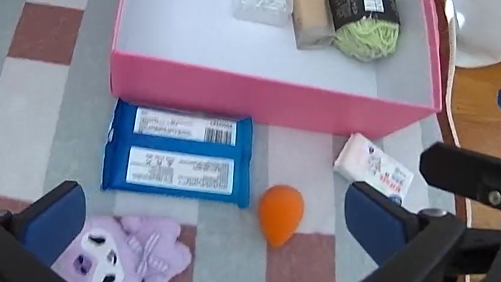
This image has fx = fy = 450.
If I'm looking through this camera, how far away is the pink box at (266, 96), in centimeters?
From the viewpoint of this photo, the pink box at (266, 96) is 36.0 centimeters away.
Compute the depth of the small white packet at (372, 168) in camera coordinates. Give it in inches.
The estimated depth of the small white packet at (372, 168) from the camera is 16.1 inches.
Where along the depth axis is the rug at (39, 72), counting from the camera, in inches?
The depth of the rug at (39, 72) is 15.9 inches.
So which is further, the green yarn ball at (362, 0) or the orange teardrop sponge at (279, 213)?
Of the green yarn ball at (362, 0) and the orange teardrop sponge at (279, 213), the camera is farther from the green yarn ball.
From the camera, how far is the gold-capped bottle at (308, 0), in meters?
The camera sees the gold-capped bottle at (308, 0) at a depth of 0.456 meters.
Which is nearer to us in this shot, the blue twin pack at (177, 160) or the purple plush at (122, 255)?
Measured from the camera, the closer of the blue twin pack at (177, 160) and the purple plush at (122, 255) is the purple plush.
